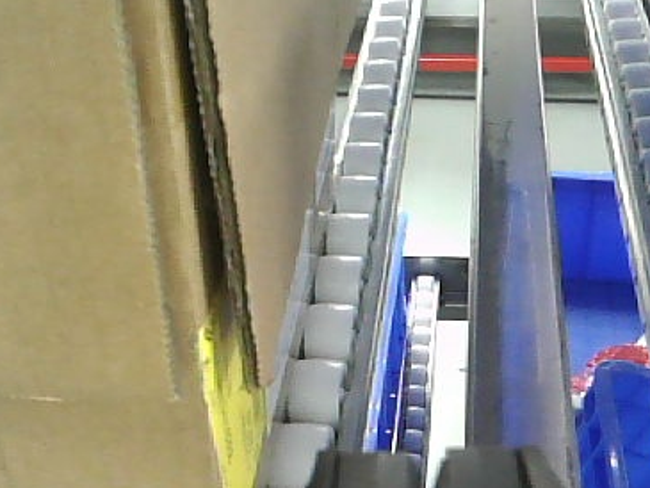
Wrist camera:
[INFO] the surface at (34, 285) depth (from camera) (cm): 18.7
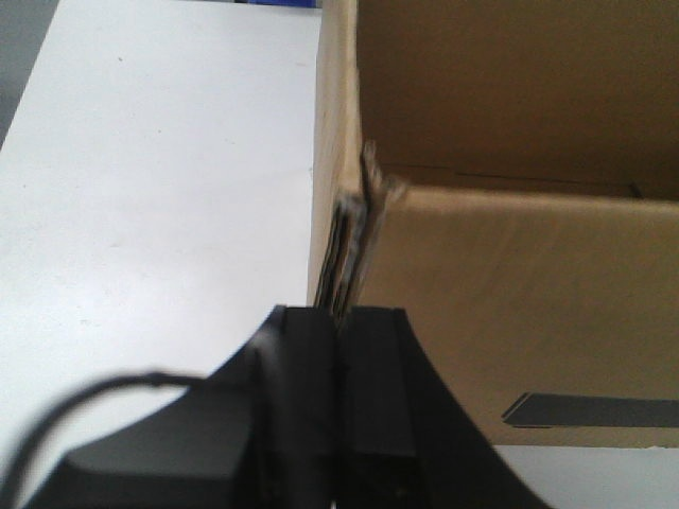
[INFO] the surface at (507, 475) depth (from camera) (cm): 6.8
